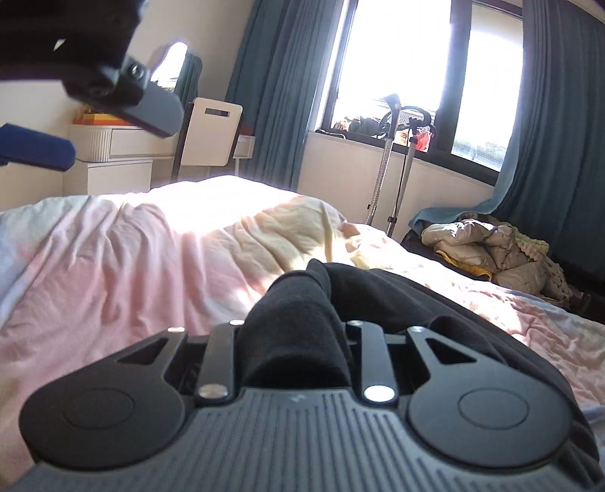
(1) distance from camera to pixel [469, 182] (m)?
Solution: 1.415 m.
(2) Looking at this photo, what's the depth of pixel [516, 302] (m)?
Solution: 0.435 m.
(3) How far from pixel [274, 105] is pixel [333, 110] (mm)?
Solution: 422 mm.
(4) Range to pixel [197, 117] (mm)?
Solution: 1162 mm.
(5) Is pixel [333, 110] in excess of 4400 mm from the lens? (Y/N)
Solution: N.
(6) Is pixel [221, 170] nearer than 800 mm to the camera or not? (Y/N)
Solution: N.
